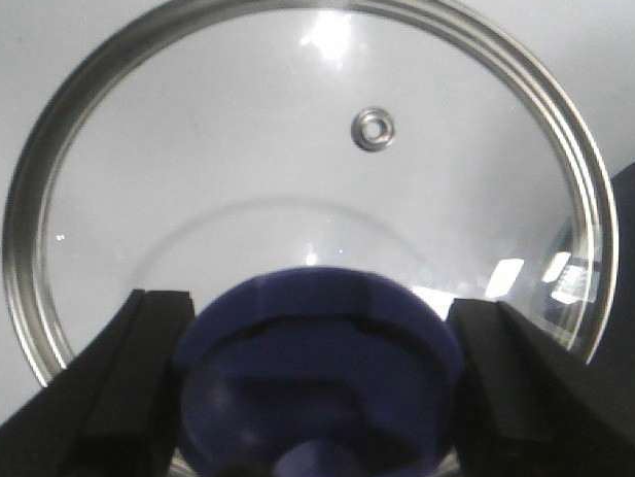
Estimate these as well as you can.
**Between pixel (x=72, y=189) and pixel (x=225, y=12), what's closest to the camera? Answer in a sentence.**
Pixel (x=225, y=12) is the nearer one.

**Estimate the distance from the camera to pixel (x=518, y=143). Report lengths in cm. Tell me briefly.**
About 24.3 cm from the camera.

**Compare pixel (x=68, y=438) with pixel (x=266, y=201): which one is closer to the camera? Tell me briefly.**
Looks like pixel (x=68, y=438).

